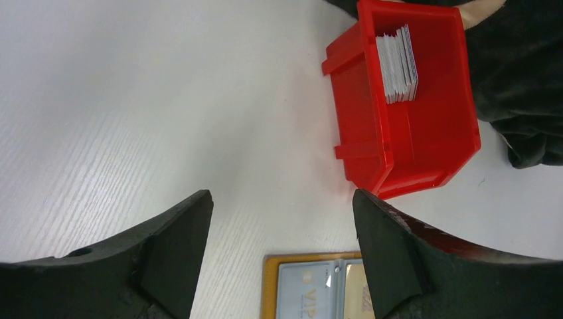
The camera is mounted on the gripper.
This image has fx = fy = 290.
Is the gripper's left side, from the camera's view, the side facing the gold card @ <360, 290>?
No

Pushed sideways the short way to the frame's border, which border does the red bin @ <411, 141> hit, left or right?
Right

